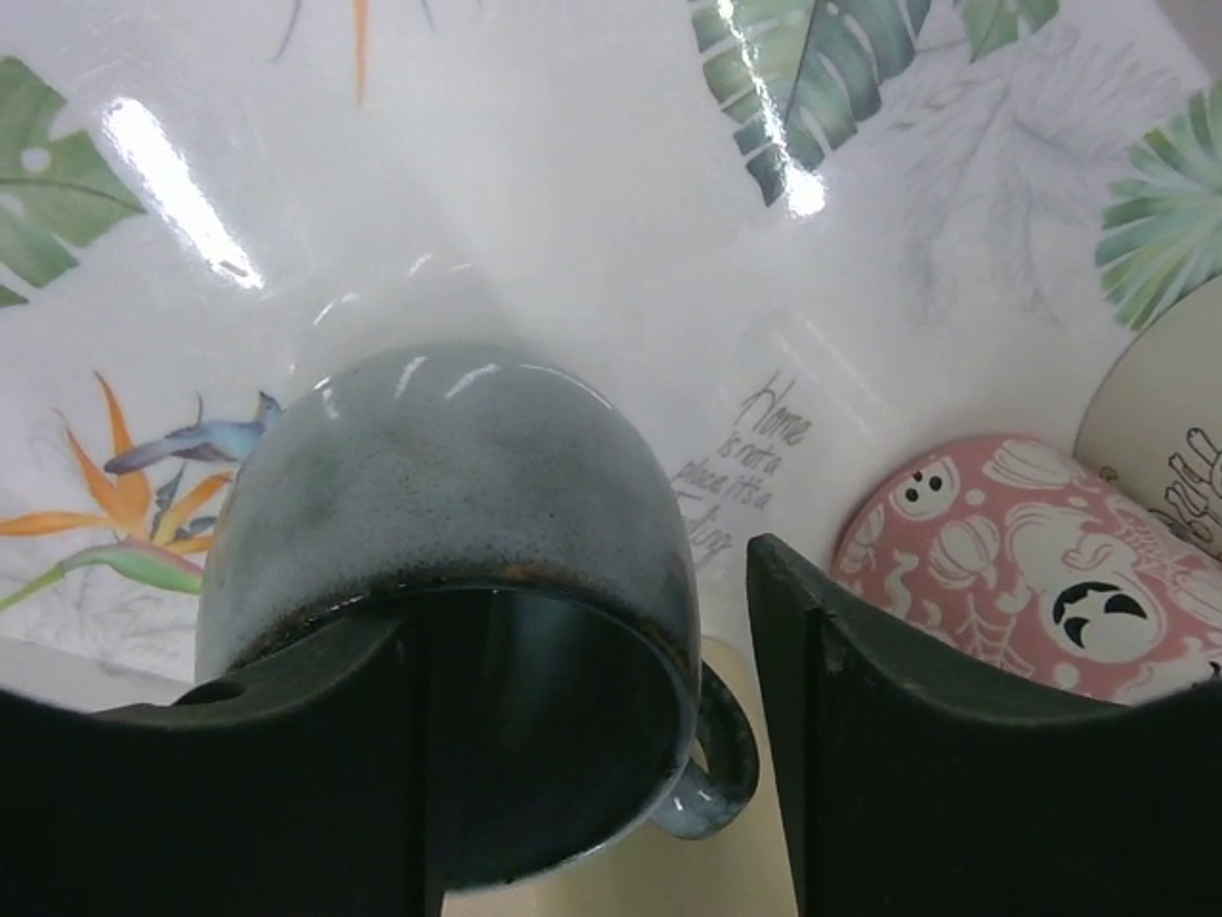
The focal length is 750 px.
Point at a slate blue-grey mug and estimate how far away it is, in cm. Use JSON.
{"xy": [451, 482], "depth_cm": 11.9}
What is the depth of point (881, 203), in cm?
17.9
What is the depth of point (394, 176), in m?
0.156
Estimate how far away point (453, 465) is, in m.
0.122
